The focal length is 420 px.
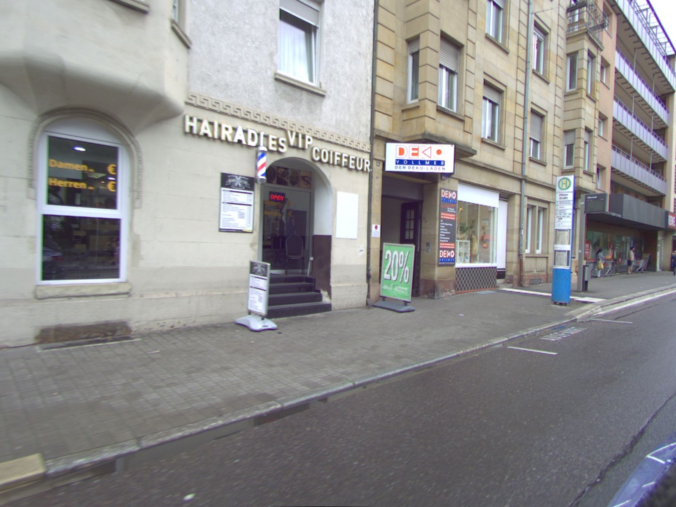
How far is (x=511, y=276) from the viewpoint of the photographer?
620 inches

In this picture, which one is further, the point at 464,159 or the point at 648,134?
the point at 648,134

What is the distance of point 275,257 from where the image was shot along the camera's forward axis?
454 inches

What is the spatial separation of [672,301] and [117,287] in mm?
16293

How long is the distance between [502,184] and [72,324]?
1330 cm

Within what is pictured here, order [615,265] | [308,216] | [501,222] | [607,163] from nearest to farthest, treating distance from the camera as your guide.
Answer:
1. [308,216]
2. [501,222]
3. [607,163]
4. [615,265]

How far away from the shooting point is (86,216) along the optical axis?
6.06 m

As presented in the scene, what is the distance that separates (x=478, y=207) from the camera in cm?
1543

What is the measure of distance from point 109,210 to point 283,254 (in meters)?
4.86

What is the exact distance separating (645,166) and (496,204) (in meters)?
20.6

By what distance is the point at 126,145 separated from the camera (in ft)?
20.8

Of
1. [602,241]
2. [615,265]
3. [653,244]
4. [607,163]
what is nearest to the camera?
[607,163]

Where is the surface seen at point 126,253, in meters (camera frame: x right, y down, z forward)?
(-3.30, 0.00, 6.46)

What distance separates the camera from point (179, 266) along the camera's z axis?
270 inches

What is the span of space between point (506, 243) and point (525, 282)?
166cm

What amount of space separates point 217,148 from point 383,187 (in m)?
5.17

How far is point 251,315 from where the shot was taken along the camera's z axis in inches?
292

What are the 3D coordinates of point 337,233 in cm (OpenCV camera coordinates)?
(-1, -43, 934)

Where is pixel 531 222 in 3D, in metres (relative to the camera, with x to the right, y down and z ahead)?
(7.84, -1.19, 17.28)

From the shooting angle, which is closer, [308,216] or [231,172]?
[231,172]

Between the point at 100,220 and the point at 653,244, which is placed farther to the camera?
the point at 653,244

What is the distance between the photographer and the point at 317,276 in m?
9.59

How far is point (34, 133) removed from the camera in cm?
539
